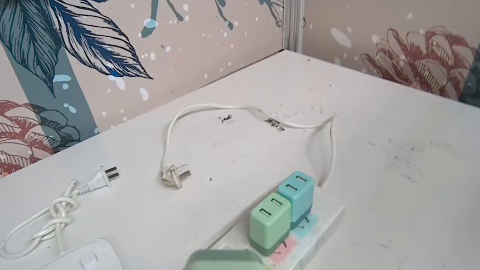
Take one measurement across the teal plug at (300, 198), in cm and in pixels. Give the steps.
Actual size ≈ 4.7 cm
Opposite edges: (292, 174), (306, 216)
Size in pixels = √((306 − 292)² + (216 − 174)²) = 44 px
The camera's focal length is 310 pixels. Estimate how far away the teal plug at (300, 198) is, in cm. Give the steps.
Distance from the camera = focal length × actual size ÷ size in pixels = 310 × 4.7 ÷ 44 = 33.1 cm
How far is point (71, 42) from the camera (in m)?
0.530
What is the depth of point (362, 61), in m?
0.745
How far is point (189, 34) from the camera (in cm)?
67.3
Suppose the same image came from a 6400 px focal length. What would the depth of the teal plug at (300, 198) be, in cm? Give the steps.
Distance from the camera = focal length × actual size ÷ size in pixels = 6400 × 4.7 ÷ 44 = 683.6 cm
